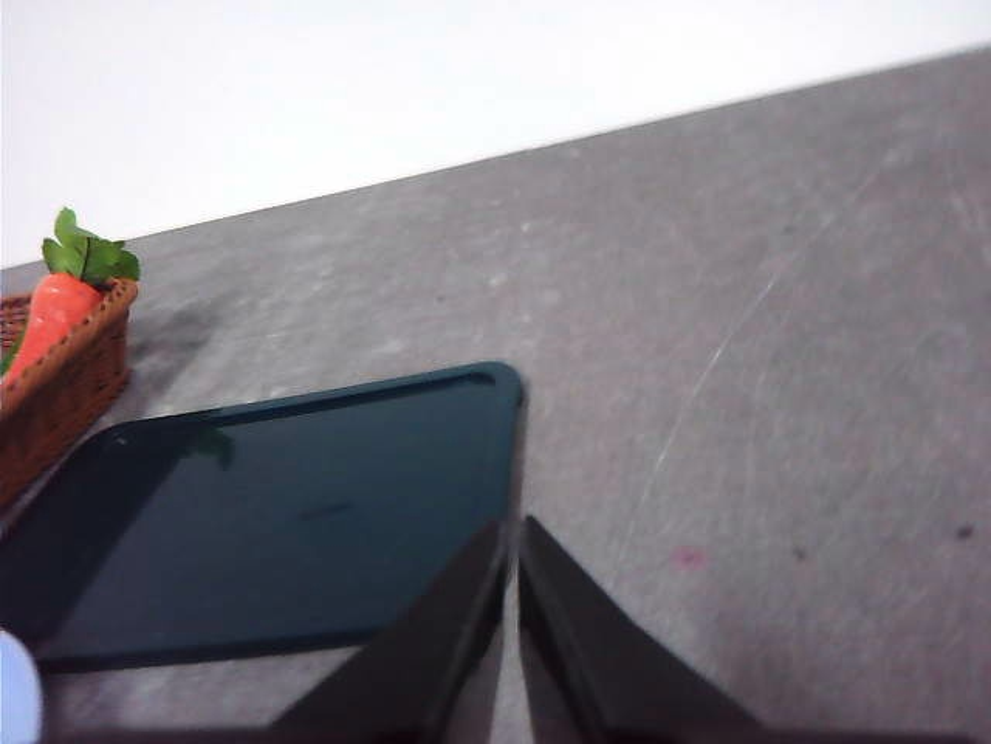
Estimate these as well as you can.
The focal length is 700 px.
the brown wicker basket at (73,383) side relative to gripper (left/right) = left
tool tip to the brown wicker basket along axis = 28.5 cm
